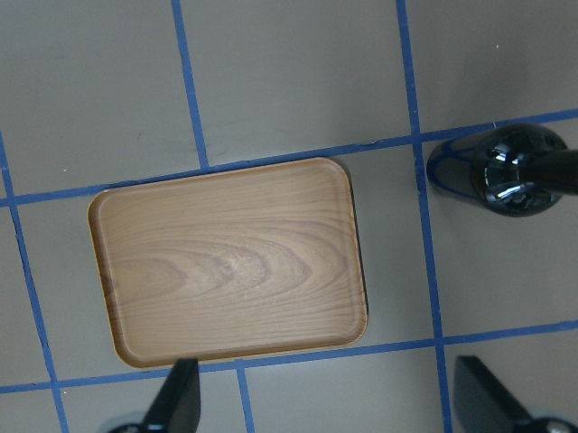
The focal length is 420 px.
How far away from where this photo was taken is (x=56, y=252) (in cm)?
51.0

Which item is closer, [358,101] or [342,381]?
[358,101]

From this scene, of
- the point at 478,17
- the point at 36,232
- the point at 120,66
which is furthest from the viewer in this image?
the point at 36,232

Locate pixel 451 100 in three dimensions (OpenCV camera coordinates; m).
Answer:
(0.174, -0.127, 0.459)

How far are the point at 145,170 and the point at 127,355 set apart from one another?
233 mm

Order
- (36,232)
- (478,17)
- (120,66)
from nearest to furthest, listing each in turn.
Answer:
1. (478,17)
2. (120,66)
3. (36,232)

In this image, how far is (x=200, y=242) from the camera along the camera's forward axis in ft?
1.625

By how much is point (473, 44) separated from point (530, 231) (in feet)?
0.712

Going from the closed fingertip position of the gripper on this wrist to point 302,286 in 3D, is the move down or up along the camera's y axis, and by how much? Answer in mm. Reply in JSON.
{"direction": "down", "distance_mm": 25}

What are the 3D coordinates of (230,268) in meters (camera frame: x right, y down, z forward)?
(-0.074, 0.063, 0.497)

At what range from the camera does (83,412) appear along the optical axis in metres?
0.538

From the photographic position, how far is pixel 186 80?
47.3 cm

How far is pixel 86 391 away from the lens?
53.3 centimetres

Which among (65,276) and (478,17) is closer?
(478,17)

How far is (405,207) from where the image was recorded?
1.567ft

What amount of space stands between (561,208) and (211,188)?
1.301 ft

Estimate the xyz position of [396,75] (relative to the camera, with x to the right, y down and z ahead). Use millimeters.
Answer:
(114, -154, 458)

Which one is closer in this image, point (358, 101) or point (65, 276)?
point (358, 101)

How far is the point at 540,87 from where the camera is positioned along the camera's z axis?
17.75 inches

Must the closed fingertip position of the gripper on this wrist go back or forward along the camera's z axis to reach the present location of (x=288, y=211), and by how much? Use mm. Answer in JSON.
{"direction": "forward", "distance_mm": 323}

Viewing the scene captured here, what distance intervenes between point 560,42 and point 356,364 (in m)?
0.426

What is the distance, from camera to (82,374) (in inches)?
20.89

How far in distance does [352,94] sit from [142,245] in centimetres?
30.2

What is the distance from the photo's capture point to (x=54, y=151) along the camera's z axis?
0.493 meters

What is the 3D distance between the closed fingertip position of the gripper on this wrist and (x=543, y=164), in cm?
20.5

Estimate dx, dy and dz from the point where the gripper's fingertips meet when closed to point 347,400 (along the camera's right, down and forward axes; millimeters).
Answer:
(55, 169, 353)

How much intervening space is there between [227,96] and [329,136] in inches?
4.87
